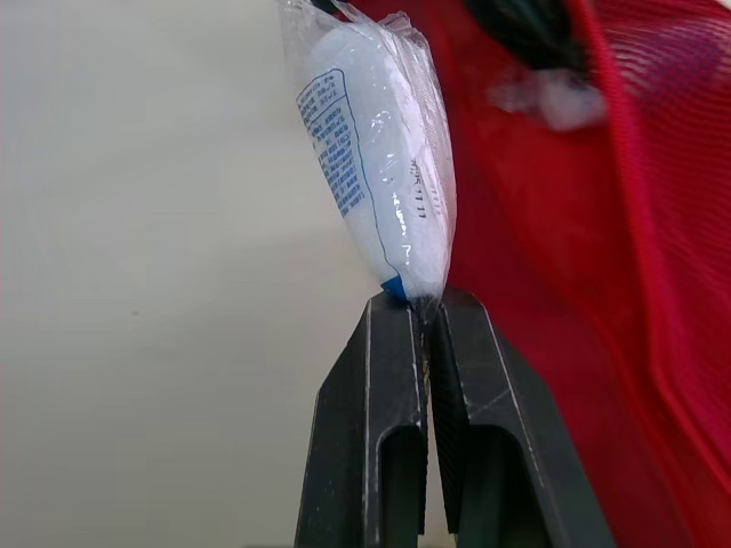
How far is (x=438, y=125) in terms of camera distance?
95 millimetres

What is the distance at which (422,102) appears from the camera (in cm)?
9.4

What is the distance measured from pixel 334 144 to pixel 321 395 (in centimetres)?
5.1

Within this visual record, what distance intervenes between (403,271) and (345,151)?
0.090 feet

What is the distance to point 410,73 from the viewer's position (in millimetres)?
94

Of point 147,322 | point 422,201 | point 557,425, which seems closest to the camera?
point 557,425

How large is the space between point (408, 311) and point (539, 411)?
0.027 meters

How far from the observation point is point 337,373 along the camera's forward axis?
0.218 ft

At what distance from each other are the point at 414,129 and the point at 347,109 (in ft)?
0.046

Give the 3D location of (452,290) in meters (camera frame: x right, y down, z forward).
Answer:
(0.016, 0.003, 0.085)

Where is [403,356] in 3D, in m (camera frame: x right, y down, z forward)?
(0.006, 0.012, 0.067)

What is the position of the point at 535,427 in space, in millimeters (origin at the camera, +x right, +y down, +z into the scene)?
(22, 20, 58)

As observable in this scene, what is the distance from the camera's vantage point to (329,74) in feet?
0.302

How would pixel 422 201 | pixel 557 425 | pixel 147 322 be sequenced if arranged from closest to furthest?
1. pixel 557 425
2. pixel 422 201
3. pixel 147 322

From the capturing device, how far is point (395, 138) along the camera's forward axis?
8.7 centimetres

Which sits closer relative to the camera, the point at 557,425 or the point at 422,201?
the point at 557,425

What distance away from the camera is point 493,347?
0.069 m

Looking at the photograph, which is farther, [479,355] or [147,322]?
[147,322]

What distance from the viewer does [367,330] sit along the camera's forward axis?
74 mm

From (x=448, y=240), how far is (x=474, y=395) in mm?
33

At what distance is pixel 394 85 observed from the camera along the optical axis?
0.090 meters

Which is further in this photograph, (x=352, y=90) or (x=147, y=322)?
(x=147, y=322)
